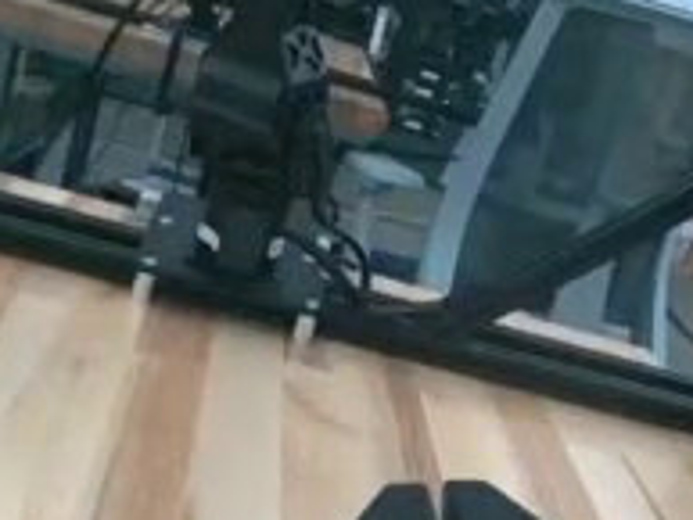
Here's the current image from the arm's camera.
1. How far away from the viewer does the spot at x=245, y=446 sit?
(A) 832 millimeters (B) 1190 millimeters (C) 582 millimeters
C
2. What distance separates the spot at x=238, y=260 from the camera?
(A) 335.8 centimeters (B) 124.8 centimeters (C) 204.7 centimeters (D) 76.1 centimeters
D
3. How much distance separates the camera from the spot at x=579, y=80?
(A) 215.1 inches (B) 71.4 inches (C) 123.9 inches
B
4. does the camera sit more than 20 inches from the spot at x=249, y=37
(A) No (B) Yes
B
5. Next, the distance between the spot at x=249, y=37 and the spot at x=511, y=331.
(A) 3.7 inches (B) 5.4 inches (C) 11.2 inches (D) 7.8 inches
C
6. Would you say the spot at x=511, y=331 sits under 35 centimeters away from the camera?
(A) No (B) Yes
A
